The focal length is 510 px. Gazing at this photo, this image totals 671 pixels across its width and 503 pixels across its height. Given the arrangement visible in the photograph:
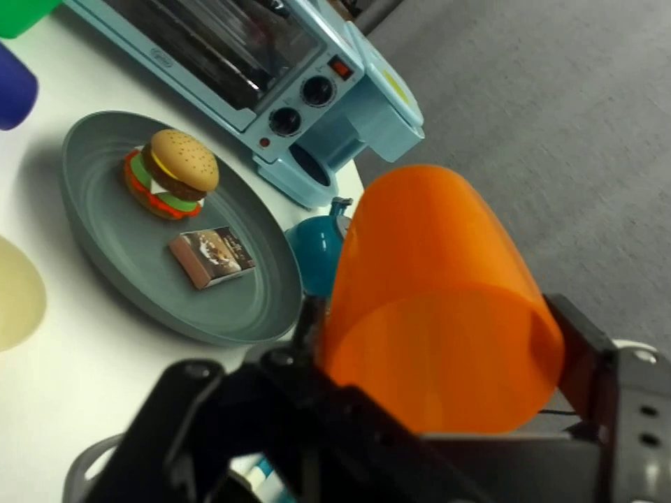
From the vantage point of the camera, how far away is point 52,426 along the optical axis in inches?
11.13

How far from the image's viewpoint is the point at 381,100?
2.051 ft

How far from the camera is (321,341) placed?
5.36 inches

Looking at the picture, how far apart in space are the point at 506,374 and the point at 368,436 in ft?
0.301

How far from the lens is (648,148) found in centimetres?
109.1

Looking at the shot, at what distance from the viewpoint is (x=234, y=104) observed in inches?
24.10

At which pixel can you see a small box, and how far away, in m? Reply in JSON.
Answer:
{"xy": [212, 256], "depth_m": 0.445}

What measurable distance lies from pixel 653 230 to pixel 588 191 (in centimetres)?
16.0

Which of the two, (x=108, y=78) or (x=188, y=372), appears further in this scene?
(x=108, y=78)

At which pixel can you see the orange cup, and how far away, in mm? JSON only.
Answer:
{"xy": [428, 237], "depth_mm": 157}

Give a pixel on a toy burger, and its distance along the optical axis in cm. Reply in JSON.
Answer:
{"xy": [176, 170], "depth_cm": 42.7}

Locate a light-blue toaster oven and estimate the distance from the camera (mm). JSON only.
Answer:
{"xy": [274, 105], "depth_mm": 612}

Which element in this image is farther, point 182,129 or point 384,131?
point 384,131

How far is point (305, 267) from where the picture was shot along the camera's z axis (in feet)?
1.955

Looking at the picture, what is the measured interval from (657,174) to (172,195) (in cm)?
102.5

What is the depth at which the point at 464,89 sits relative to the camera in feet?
4.767

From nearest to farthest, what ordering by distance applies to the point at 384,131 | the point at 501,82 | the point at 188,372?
1. the point at 188,372
2. the point at 384,131
3. the point at 501,82

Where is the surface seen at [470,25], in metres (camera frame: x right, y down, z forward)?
(0.395, -0.665, 1.512)

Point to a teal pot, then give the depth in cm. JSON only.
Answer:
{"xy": [316, 252], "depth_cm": 59.6}

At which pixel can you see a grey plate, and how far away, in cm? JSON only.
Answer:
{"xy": [114, 230], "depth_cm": 40.3}

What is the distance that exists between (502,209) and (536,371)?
116.1 centimetres

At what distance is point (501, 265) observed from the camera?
0.489 feet

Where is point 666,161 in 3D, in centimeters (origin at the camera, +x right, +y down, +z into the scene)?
(68.1, -18.5, 106.1)
